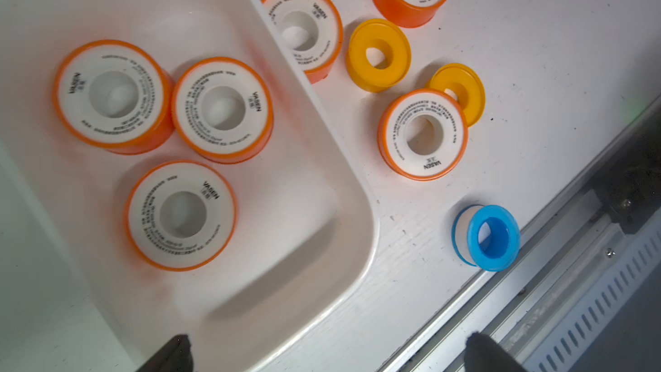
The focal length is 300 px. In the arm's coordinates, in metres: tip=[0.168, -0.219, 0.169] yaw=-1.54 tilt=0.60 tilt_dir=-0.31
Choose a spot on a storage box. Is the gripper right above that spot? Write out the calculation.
Storage box: at (281, 211)
Spot straight below the gripper: (296, 263)
Offset right in the image ≈ -0.012 m
Offset up in the image ≈ 0.039 m
Image right, in the arm's axes = (cos(yaw), sin(yaw)) = (cos(-1.54), sin(-1.54)) = (0.031, -1.000)
Image up, in the arm's axes = (-sin(yaw), cos(yaw)) = (1.000, 0.031)
Move = offset right · image right + offset up · image up = -0.012 · (0.031, -1.000) + 0.039 · (1.000, 0.031) = (0.039, 0.013) m
New position = tip + move = (0.168, -0.219) + (0.039, 0.013) = (0.207, -0.206) m
Distance to move = √(0.039² + 0.013²) = 0.041 m
Lined up (within 0.02 m)? 0.041 ≥ 0.02, so no
